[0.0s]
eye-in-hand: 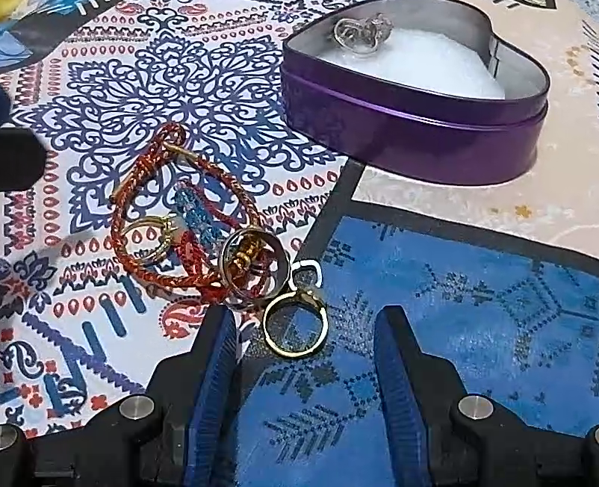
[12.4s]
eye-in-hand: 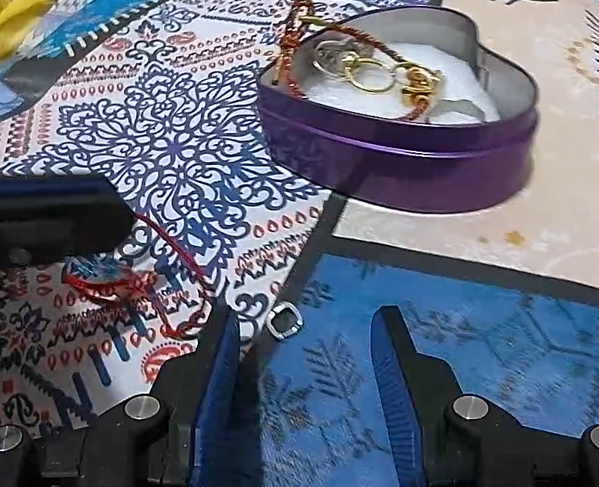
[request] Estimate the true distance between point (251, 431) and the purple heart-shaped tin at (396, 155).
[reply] 3.6 in
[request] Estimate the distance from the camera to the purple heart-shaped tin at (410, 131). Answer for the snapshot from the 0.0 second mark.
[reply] 5.8 in
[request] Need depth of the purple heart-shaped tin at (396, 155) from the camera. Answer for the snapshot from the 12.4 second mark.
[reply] 5.5 in
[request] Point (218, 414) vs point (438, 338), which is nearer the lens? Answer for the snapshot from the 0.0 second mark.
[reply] Point (218, 414)
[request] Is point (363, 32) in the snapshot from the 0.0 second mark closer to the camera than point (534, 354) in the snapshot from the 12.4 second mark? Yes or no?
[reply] No
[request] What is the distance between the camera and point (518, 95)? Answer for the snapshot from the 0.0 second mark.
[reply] 6.2 in
